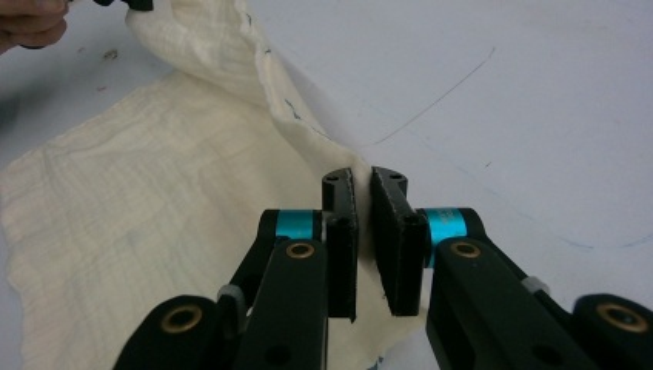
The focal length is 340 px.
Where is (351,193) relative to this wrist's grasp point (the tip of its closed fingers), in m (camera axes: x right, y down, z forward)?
(-0.002, -0.004, -0.018)

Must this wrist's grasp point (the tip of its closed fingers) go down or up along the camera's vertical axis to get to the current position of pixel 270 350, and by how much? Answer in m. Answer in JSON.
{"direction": "down", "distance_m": 0.016}

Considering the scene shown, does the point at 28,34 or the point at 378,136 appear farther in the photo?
the point at 28,34

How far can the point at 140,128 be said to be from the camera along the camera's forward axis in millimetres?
270

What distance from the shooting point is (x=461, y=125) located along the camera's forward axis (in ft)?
0.673

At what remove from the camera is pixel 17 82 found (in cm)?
36.0

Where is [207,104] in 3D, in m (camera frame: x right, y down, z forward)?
(-0.095, -0.065, 0.269)

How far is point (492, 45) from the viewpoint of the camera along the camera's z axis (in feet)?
0.774

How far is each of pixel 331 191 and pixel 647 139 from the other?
7.38 inches

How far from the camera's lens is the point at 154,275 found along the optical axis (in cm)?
19.5

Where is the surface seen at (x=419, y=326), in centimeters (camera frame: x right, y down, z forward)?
(4.2, 6.3, 14.9)

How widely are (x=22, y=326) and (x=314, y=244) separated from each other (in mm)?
229

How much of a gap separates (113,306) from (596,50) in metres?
0.335

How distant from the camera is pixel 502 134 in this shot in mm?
195

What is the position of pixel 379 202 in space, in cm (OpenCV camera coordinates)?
(1.5, 0.5, 9.7)

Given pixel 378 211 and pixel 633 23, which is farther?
pixel 633 23

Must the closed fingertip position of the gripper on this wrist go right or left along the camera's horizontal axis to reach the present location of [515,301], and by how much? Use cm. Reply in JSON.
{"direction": "right", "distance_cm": 2.2}

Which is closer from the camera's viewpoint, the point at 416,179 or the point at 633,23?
the point at 416,179

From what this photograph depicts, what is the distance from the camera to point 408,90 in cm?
23.0

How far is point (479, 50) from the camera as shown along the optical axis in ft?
0.775

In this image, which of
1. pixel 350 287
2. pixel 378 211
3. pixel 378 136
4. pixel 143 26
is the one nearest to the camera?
pixel 350 287

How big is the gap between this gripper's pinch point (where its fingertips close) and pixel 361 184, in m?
0.008

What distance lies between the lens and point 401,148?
0.205 m

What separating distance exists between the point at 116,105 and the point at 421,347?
30.7 cm

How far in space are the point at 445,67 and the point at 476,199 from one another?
0.107 meters

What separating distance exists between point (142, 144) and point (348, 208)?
0.768ft

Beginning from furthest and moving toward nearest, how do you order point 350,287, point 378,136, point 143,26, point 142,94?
point 142,94, point 143,26, point 378,136, point 350,287
